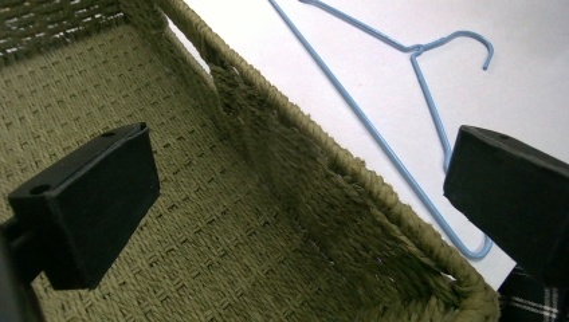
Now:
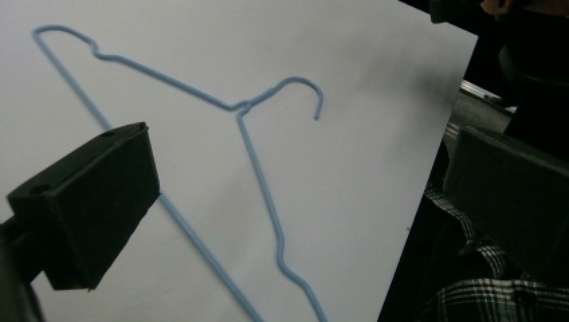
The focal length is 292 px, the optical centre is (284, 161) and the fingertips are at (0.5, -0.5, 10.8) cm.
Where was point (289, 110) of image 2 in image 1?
[458, 58]
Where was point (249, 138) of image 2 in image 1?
[421, 75]
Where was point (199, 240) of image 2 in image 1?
[382, 138]
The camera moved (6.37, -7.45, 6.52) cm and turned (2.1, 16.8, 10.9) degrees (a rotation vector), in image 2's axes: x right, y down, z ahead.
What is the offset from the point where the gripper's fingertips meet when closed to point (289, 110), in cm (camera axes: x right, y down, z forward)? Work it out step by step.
Match in image 1: (458, 58)
Lens distortion: small
Without the rotation = (458, 58) rotated by (-2.1, -16.8, -10.9) degrees = (338, 60)
Disparity in y = 60 - 110 = -50 px
Pixels from centre = 60 - 161 = -101 px
Depth = (focal length * move down - pixels from centre * move ahead) / disparity = (292 * (-7.45) - (-101) * 6.52) / (-50) = (-2175.4 - (-658.52)) / (-50) = -1516.88 / (-50) = 30.3 cm
Right of the camera = (x - centre x) * depth / focal length = (289 - 284) * 30.3 / 292 = 0.5 cm
Down from the camera = (y - centre y) * depth / focal length = (110 - 161) * 30.3 / 292 = -5.3 cm
From the fingertips = (right, down, depth) - fingertips = (0.5, -5.3, 30.3) - (0.5, -0.5, 10.8) = (0.0, -4.8, 19.5) cm
Between the fingers? no
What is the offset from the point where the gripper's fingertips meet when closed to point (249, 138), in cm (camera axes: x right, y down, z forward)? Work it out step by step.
Match in image 1: (421, 75)
Lens distortion: small
Without the rotation = (421, 75) rotated by (-2.1, -16.8, -10.9) degrees = (311, 78)
Disparity in x = 311 - 249 = 62 px
Pixels from centre = 311 - 284 = 27 px
Depth = (focal length * move right - pixels from centre * move ahead) / disparity = (292 * 6.37 - 27 * 6.52) / 62 = (1860.04 - 176.04) / 62 = 1684 / 62 = 27.2 cm
Right of the camera = (x - centre x) * depth / focal length = (249 - 284) * 27.2 / 292 = -3.3 cm
Down from the camera = (y - centre y) * depth / focal length = (138 - 161) * 27.2 / 292 = -2.1 cm
From the fingertips = (right, down, depth) - fingertips = (-3.3, -2.1, 27.2) - (0.5, -0.5, 10.8) = (-3.8, -1.6, 16.4) cm
Between the fingers? no
